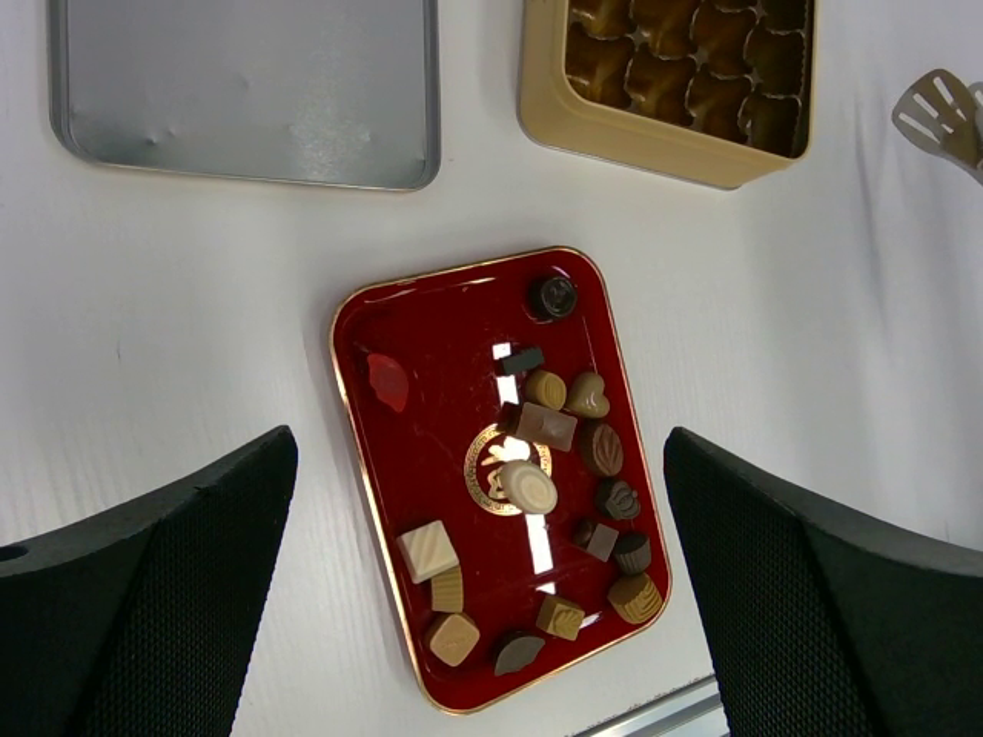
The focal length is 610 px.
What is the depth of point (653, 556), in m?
0.376
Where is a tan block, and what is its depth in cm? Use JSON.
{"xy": [561, 618], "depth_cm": 34.9}
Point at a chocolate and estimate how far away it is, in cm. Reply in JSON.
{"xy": [602, 453], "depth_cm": 36.3}
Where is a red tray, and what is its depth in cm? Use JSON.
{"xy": [432, 453], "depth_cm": 33.9}
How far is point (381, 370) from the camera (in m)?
0.321
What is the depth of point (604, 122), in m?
0.336
